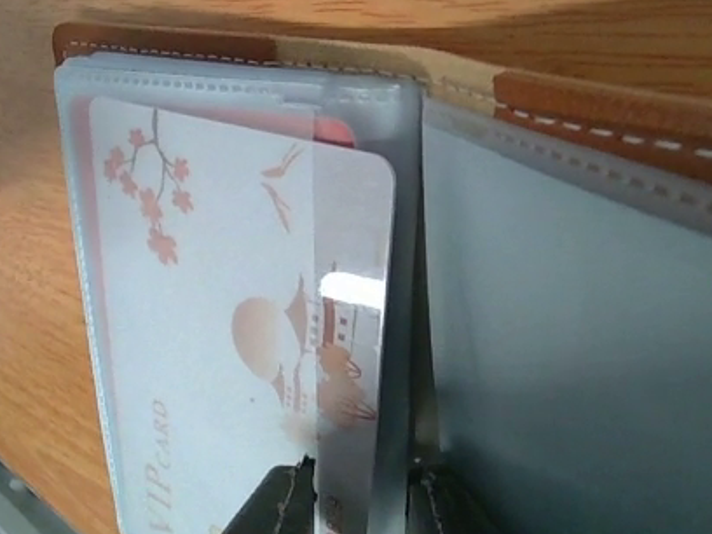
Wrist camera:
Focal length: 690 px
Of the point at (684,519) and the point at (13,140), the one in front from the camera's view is the point at (684,519).
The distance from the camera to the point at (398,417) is 9 cm.
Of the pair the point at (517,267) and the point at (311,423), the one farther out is the point at (311,423).
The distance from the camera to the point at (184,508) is 12 cm.
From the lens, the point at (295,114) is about 8 cm away.
